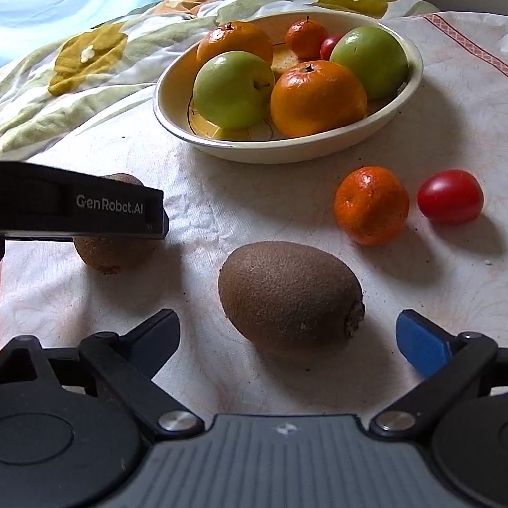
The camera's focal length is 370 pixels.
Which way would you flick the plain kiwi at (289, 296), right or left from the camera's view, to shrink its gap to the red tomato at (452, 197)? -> Right.
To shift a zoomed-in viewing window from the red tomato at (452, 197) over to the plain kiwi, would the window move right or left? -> Left.
